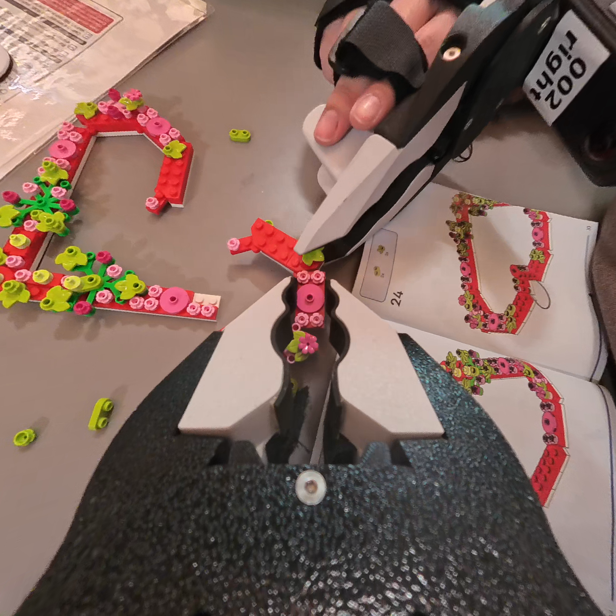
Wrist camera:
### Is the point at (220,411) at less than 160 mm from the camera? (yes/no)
yes

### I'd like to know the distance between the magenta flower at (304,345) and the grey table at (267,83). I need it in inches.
roughly 9.2 in

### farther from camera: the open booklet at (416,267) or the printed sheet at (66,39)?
the printed sheet

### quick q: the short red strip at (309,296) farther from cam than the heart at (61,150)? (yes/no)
no

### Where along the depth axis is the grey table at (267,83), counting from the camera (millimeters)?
roughly 224 mm

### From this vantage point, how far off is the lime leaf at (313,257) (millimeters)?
roughly 149 mm

